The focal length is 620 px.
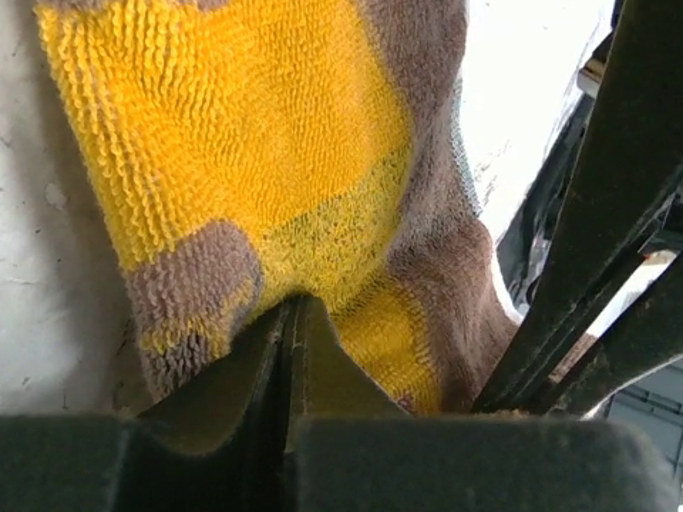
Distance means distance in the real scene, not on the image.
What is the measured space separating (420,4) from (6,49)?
107 millimetres

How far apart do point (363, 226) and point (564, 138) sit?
0.355m

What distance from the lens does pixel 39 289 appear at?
9.0 centimetres

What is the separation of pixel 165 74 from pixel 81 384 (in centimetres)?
5.5

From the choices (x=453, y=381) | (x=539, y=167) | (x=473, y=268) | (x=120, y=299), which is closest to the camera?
(x=120, y=299)

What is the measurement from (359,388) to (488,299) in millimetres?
113

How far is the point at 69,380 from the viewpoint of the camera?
0.101 m

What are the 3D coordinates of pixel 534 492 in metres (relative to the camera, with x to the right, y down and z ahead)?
(0.010, 0.012, 0.032)

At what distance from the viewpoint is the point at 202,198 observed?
0.095m

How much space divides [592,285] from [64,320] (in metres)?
0.096

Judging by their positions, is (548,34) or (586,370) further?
(548,34)

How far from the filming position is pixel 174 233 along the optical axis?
0.297 feet

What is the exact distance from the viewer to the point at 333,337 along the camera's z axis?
0.375 ft

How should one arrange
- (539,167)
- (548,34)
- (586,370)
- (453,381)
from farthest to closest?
1. (539,167)
2. (548,34)
3. (453,381)
4. (586,370)

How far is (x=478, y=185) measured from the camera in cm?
28.9

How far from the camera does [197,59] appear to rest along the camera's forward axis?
90 mm

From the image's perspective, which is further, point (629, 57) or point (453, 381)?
point (453, 381)

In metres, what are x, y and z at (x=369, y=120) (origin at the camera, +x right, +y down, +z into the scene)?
(0.006, -0.031, 0.140)

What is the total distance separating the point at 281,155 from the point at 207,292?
0.102 ft

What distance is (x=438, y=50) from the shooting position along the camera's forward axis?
0.543 ft

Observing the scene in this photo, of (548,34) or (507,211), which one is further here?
(507,211)

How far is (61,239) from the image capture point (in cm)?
9.1

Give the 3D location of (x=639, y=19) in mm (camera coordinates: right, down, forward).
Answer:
(43, -34, 89)
